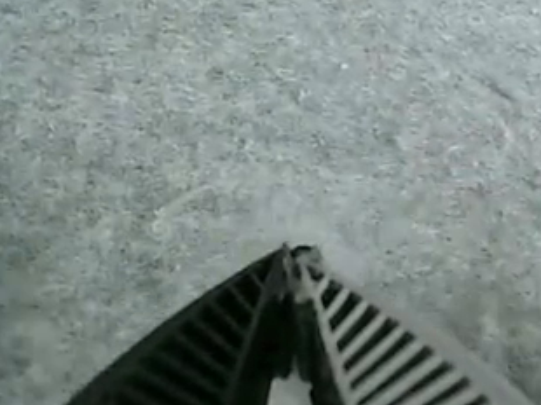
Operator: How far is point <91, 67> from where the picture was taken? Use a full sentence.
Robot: In camera coordinates, point <91, 67> has a depth of 26.1 cm.
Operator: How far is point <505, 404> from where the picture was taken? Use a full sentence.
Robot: In camera coordinates, point <505, 404> has a depth of 8.9 cm.
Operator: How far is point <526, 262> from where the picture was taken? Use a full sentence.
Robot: In camera coordinates, point <526, 262> has a depth of 26.5 cm.
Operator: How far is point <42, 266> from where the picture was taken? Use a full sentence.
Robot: In camera coordinates, point <42, 266> has a depth of 21.3 cm.
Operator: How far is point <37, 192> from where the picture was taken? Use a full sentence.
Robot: In camera coordinates, point <37, 192> has a depth of 22.6 cm.
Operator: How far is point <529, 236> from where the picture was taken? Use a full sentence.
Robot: In camera coordinates, point <529, 236> has a depth of 27.4 cm.
